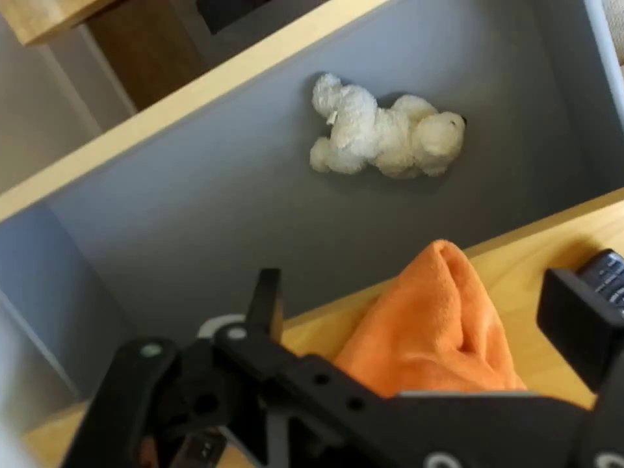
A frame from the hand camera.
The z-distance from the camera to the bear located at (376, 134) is 0.56 m.
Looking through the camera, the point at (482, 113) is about 0.60 m away.
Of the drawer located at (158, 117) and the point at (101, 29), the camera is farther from the point at (101, 29).
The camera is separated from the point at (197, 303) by 0.78 m.
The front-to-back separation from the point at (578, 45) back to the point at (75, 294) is 0.29 m.
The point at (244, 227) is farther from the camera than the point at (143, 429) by 0.63 m.
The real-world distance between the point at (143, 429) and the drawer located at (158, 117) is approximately 0.44 m.
